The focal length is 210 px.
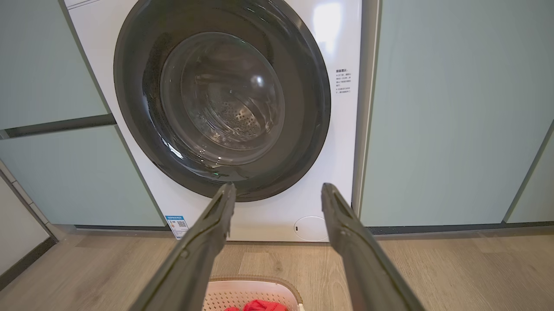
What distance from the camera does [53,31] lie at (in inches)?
18.22

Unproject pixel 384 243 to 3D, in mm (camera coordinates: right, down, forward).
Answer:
(354, 291, 679)

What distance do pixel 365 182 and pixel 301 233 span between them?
250 millimetres

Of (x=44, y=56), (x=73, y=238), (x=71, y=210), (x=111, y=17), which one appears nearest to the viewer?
(x=111, y=17)

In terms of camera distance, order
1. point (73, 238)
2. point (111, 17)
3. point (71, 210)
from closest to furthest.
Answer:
point (111, 17) < point (71, 210) < point (73, 238)

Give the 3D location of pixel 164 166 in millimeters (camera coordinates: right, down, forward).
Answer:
(-293, 32, 563)

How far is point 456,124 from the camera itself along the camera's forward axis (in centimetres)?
47.6

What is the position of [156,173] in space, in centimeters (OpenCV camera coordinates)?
(-34.0, 5.6, 61.1)

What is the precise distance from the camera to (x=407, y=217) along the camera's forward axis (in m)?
0.611

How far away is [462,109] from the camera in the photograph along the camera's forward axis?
0.461 metres

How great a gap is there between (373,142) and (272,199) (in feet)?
1.007

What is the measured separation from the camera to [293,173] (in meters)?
0.516

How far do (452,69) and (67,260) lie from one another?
1338 millimetres

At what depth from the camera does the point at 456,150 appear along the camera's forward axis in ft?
1.656

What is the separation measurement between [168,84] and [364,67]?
438 millimetres

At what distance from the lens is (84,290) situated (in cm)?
65.1

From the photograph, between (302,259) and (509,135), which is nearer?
(509,135)

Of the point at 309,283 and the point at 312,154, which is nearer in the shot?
the point at 312,154

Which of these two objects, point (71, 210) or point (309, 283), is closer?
point (309, 283)

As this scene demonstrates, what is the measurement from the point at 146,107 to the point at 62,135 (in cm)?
33.2

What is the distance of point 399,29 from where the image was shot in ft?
1.328

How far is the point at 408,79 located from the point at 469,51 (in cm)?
12.5

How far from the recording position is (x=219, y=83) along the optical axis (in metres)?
0.495
